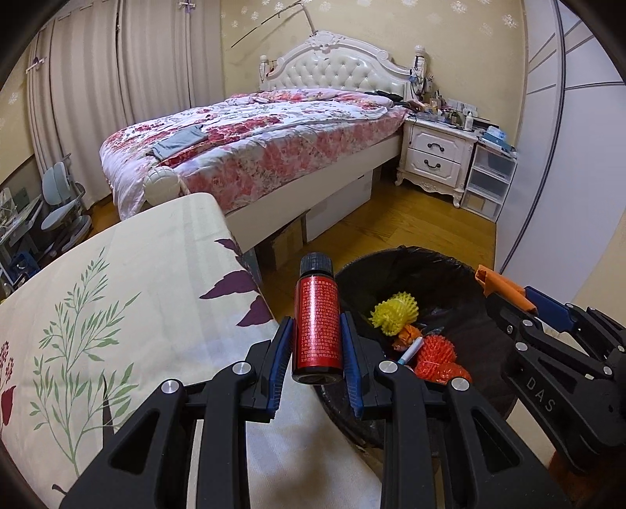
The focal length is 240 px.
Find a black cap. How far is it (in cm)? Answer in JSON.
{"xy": [316, 262], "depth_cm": 13.4}
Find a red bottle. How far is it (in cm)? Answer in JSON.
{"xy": [318, 363], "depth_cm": 9.1}
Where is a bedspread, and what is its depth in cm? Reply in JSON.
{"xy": [266, 140], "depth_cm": 67.4}
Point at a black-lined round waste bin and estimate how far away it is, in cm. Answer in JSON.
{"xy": [444, 287], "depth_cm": 32.5}
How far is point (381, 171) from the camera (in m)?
1.81
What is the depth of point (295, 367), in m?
0.10
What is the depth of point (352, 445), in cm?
11.6
